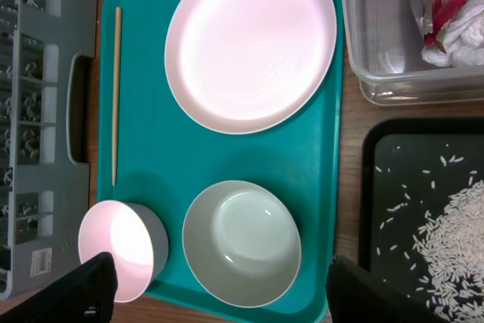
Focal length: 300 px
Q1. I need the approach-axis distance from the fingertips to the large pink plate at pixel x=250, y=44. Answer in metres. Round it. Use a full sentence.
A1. The fingertips would draw level with the large pink plate at pixel x=250, y=44 after a forward move of 0.27 metres.

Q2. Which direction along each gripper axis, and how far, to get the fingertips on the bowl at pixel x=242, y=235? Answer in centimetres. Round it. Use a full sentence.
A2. Using the gripper's own axes, the move from the fingertips to the bowl at pixel x=242, y=235 is 2 centimetres to the right, 14 centimetres down and 19 centimetres forward.

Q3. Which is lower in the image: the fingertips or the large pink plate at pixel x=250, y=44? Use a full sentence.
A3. In the image, the fingertips appear lower than the large pink plate at pixel x=250, y=44.

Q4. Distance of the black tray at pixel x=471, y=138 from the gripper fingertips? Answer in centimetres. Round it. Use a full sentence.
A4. The distance separating the black tray at pixel x=471, y=138 from the fingertips is 26 centimetres.

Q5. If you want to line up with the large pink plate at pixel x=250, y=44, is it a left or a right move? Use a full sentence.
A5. Relative to my fingers, the large pink plate at pixel x=250, y=44 is on my right.

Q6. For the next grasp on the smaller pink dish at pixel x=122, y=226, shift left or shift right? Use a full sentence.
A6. In the photo, the smaller pink dish at pixel x=122, y=226 is found to the left of the gripper.

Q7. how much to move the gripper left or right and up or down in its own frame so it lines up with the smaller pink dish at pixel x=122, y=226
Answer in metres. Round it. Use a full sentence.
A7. The in-plane displacement from the gripper axis to the smaller pink dish at pixel x=122, y=226 amounts to 0.13 metres to the left and 0.17 metres down.

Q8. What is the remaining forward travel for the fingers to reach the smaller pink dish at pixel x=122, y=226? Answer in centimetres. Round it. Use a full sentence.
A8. Depth-wise, along the approach, the smaller pink dish at pixel x=122, y=226 lies in front of the fingers by 24 centimetres.

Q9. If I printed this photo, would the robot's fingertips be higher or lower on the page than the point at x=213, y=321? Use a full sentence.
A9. The robot's fingertips are higher in the photo.

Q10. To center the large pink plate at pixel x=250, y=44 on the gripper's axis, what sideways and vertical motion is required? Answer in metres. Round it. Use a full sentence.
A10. Aligning the claw with the large pink plate at pixel x=250, y=44 in the gripper's own frame takes 0.03 metres to the right and 0.05 metres up.

